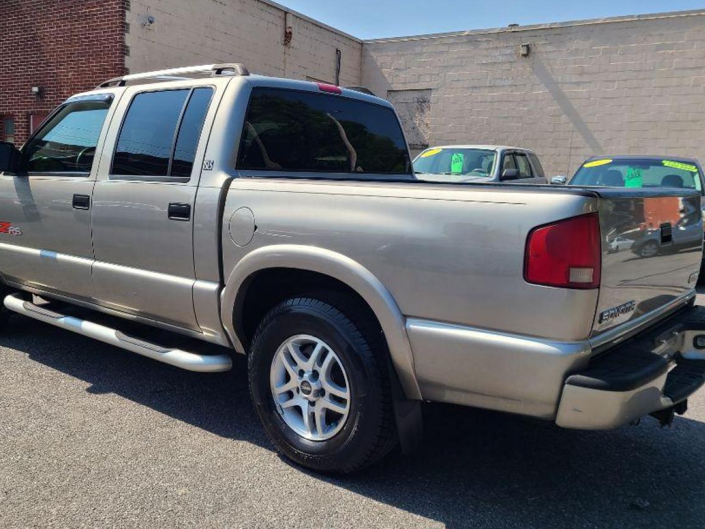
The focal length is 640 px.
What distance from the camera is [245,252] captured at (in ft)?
10.7

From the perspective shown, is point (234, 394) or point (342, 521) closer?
point (342, 521)

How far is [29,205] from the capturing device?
4.52 meters

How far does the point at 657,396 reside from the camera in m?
2.71

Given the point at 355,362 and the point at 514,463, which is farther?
the point at 514,463

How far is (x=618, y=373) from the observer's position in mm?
2530

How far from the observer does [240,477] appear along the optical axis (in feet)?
10.2

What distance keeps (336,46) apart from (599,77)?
24.1 feet

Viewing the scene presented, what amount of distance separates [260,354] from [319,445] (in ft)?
1.79

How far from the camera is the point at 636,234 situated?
2.78m

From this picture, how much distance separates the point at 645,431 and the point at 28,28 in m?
15.4

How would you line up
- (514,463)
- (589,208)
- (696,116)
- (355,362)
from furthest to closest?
1. (696,116)
2. (514,463)
3. (355,362)
4. (589,208)

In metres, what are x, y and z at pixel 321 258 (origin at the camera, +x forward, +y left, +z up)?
(2.97, 0.14, 0.03)

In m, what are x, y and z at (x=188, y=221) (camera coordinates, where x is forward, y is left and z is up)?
(3.49, 0.90, 0.23)

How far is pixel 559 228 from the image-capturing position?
242 centimetres

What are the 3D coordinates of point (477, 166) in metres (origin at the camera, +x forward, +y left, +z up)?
(10.43, -2.01, 1.59)

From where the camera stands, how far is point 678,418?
4183mm

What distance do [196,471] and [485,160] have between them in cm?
826

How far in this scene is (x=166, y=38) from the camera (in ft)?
45.3

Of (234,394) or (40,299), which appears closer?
(234,394)

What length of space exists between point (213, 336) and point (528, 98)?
15710 mm

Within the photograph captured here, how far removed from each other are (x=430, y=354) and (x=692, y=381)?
1.31m

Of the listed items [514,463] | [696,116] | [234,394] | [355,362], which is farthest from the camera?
[696,116]
